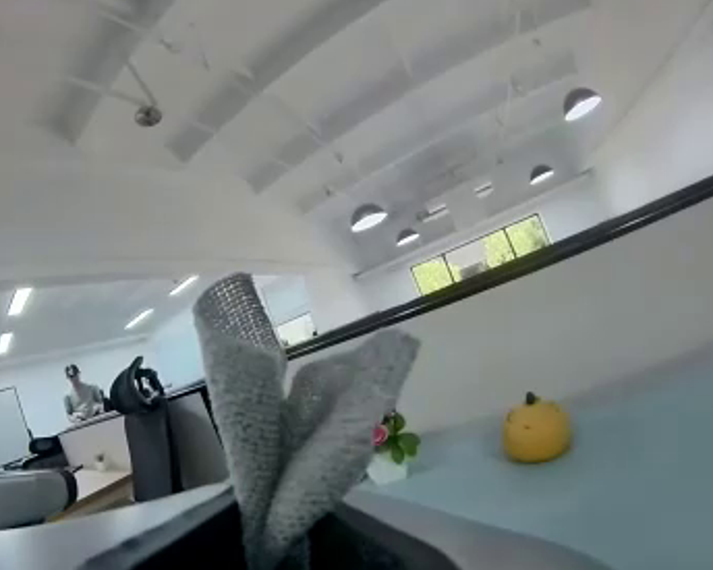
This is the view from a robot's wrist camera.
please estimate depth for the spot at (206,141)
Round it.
It's about 311 centimeters away.
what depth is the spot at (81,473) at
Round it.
About 102 centimeters from the camera.
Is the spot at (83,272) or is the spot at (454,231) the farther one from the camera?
The spot at (454,231), I'd say.
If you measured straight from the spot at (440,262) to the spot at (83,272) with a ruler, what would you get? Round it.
approx 564 centimeters
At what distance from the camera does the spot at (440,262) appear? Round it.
610 centimeters.
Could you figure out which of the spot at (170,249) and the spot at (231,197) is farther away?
I think the spot at (231,197).
